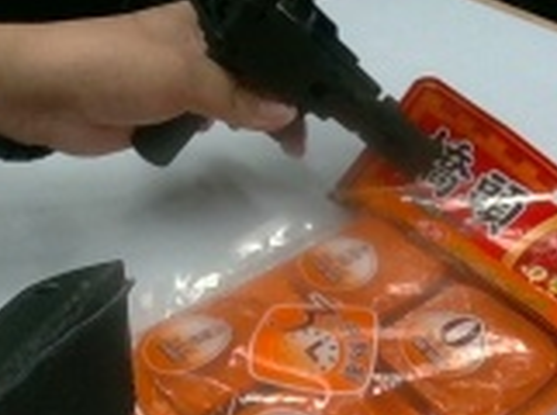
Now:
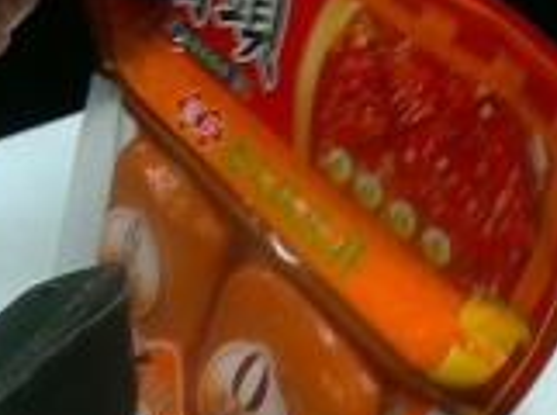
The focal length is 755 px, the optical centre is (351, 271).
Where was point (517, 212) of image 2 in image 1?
moved
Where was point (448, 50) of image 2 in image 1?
moved
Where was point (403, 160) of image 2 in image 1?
moved
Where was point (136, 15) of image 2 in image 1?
moved
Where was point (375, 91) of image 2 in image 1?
moved
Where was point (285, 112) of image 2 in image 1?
moved
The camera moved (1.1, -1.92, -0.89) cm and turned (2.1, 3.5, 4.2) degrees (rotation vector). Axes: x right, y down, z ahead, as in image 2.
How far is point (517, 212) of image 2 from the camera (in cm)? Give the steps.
Match in image 1: it moved, so can't triangulate
Depth ≈ 15.5 cm
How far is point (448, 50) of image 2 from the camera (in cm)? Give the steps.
Match in image 1: it moved, so can't triangulate
Depth ≈ 15.8 cm
